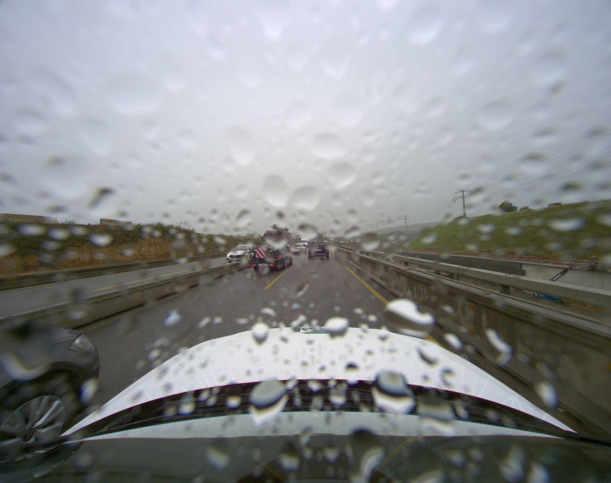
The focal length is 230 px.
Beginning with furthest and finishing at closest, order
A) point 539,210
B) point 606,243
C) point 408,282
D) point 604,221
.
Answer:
point 539,210 → point 604,221 → point 606,243 → point 408,282

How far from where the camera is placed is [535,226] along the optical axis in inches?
2178

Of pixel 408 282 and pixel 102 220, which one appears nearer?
pixel 408 282

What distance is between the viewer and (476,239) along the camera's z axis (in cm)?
7560

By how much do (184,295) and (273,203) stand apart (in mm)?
5650

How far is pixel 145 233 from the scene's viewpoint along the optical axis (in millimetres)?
26814

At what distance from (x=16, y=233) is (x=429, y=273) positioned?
89.0 ft

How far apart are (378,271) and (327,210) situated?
23444 millimetres

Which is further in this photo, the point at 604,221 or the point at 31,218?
the point at 604,221

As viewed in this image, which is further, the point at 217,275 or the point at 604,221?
the point at 604,221

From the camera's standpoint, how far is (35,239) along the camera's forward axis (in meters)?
18.1

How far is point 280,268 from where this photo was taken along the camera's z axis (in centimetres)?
1117

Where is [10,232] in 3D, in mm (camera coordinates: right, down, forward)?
(-22659, -591, 17310)

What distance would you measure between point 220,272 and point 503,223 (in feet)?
292

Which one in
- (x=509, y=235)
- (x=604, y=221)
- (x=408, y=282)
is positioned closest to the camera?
(x=408, y=282)

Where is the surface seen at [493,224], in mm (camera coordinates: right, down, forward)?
(62106, -5253, 77290)

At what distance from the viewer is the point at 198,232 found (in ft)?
120

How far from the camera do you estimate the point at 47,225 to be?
19946 mm

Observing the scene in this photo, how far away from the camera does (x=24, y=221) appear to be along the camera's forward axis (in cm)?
1976

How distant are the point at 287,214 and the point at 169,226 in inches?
1062

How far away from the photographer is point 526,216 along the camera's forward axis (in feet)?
228

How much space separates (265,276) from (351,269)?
174 inches

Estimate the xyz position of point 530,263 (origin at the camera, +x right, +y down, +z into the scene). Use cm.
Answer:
(4173, 441, 4327)
